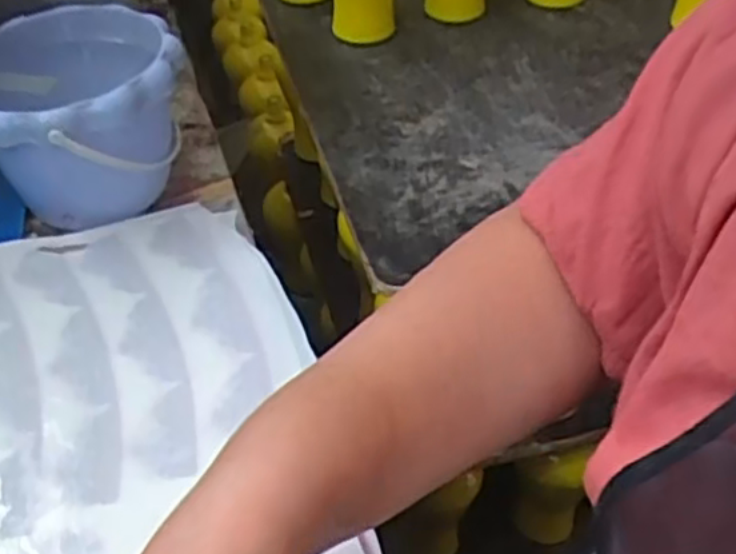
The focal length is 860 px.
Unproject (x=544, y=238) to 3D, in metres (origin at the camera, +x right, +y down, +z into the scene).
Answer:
(0.075, -0.017, 0.371)

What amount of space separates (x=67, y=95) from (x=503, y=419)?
45.2 centimetres

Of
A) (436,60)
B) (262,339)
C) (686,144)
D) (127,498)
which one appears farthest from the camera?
(436,60)

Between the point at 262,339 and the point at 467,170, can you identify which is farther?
the point at 467,170

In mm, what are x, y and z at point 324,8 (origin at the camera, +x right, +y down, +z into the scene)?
(-59, -364, 1160)

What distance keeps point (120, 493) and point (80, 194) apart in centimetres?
22.2

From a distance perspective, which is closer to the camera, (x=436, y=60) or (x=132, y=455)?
(x=132, y=455)

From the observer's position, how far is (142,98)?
21.72 inches

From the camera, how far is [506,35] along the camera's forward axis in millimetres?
1035

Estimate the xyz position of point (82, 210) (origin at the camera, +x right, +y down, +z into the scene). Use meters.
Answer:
(-0.201, -0.047, 0.592)

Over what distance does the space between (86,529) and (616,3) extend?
0.884m

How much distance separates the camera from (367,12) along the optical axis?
1.125 m

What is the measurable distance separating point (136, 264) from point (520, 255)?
304 millimetres

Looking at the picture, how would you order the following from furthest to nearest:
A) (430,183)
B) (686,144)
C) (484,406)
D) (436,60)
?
1. (436,60)
2. (430,183)
3. (484,406)
4. (686,144)

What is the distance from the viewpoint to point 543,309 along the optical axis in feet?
1.190

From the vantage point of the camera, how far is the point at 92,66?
0.644 m

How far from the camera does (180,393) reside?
0.500 metres

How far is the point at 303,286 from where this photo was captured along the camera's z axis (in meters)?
1.271

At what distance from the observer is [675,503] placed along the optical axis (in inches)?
10.13

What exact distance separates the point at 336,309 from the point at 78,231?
588 mm

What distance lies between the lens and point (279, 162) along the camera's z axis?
1.315 m

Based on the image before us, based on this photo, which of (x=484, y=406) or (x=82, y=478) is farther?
(x=82, y=478)

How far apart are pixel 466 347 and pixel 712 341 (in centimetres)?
10.5
